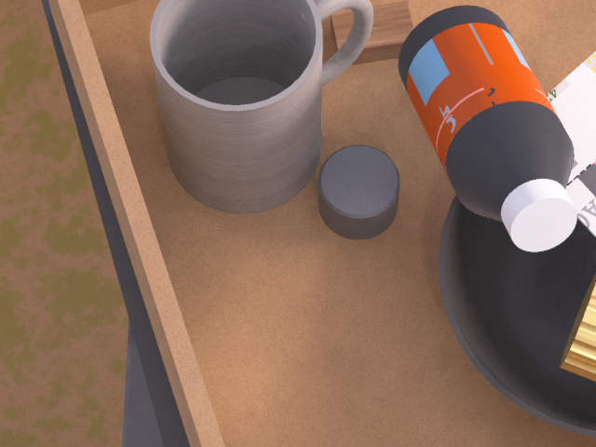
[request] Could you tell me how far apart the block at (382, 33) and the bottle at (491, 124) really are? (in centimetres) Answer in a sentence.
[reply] The distance separating the block at (382, 33) and the bottle at (491, 124) is roughly 17.6 cm.
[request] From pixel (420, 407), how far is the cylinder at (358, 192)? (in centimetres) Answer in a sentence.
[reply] The actual distance between pixel (420, 407) and the cylinder at (358, 192) is close to 11.0 cm.
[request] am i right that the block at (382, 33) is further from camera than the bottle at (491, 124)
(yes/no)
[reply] yes
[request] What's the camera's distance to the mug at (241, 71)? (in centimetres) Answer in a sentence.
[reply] The mug at (241, 71) lies at roughly 100.0 cm from the camera.
